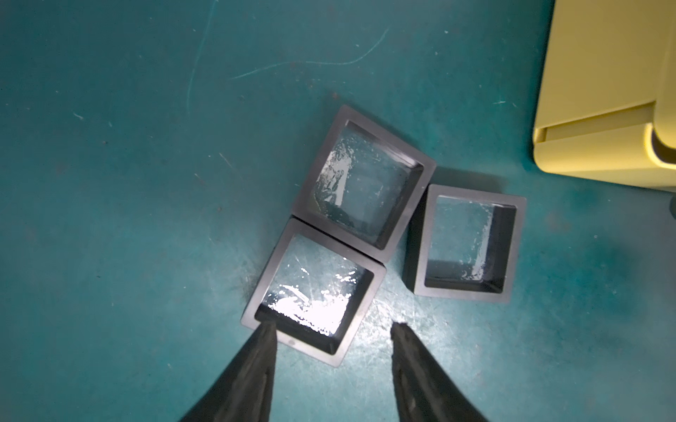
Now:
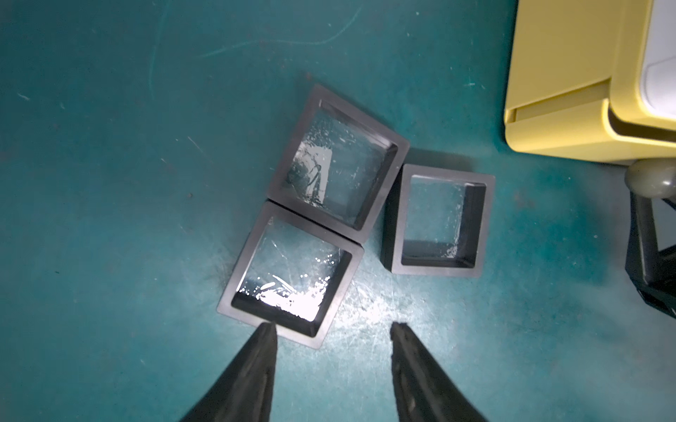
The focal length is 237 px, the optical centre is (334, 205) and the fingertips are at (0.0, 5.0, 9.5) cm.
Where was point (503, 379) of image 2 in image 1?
[531, 412]
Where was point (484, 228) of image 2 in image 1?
[514, 251]
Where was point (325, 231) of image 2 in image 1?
[347, 249]
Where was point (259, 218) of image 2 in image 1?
[284, 234]
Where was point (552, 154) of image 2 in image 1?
[587, 177]
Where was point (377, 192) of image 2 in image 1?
[402, 212]
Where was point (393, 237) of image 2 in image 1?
[417, 257]
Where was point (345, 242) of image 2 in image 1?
[367, 260]
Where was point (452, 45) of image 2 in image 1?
[481, 63]
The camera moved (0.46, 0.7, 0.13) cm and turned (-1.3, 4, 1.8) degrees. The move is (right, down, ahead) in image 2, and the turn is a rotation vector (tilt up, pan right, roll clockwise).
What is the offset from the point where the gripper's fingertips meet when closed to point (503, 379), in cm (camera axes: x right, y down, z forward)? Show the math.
Match in image 1: (531, 412)
Lens distortion: small
Corrected for the turn = (531, 412) rotated by (1.3, -4, -1.8) degrees = (507, 387)
Shift in y = 387 − 379 = 8 px, too small to triangulate
Depth by eye ≈ 20.2 cm
Right of the camera ≈ 14.4 cm
Down from the camera ≈ 14.0 cm
Offset = (right, down, depth) − fingertips = (14.4, 14.0, 20.2) − (0.0, 5.0, 9.5) = (14.4, 9.0, 10.7) cm
Between the fingers? no
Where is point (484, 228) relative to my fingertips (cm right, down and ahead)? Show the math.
Match in image 1: (514, 251)
Lens distortion: small
Corrected for the turn = (514, 251) rotated by (1.3, -4, -1.8) degrees = (490, 238)
Shift in y = 238 − 228 = 10 px
Pixels from centre = 238 − 205 = 33 px
Depth = (focal length × move down − pixels from centre × move ahead) / shift = (237 × 0.7 − 33 × 0.13) / 10 = (165.9 − 4.29) / 10 = 161.61 / 10 = 16.2 cm
Right of the camera = (x − centre x) × depth / focal length = (484 − 334) × 16.2 / 237 = 10.3 cm
Down from the camera = (y − centre y) × depth / focal length = (228 − 205) × 16.2 / 237 = 1.6 cm
Offset = (right, down, depth) − fingertips = (10.3, 1.6, 16.2) − (0.0, 5.0, 9.5) = (10.3, -3.4, 6.7) cm
Between the fingers? no
